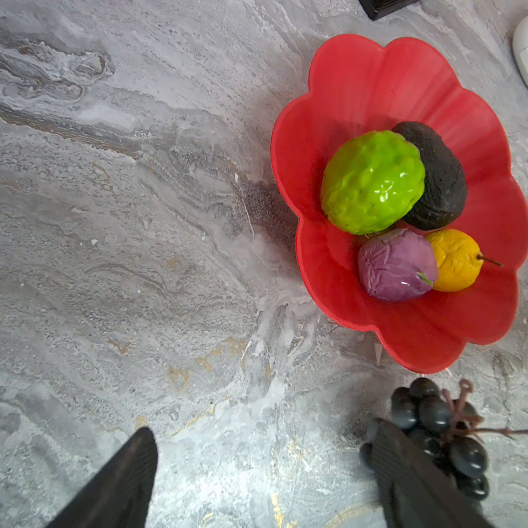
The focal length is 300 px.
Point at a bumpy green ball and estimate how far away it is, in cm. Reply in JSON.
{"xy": [371, 189], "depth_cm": 19.6}
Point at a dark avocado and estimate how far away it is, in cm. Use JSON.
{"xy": [438, 206], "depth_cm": 23.3}
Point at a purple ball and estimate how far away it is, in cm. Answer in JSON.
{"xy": [397, 257], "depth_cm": 21.3}
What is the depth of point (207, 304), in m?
0.212
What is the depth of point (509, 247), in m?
0.267
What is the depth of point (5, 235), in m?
0.177
